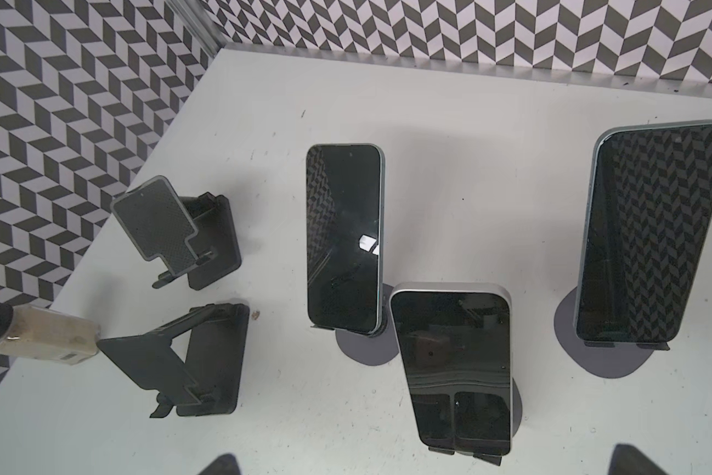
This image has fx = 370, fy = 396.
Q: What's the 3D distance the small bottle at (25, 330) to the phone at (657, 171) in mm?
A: 581mm.
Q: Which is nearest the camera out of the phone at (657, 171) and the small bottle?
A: The phone.
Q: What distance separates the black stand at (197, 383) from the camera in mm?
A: 348mm.
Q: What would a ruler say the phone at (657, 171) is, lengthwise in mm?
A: 140mm.
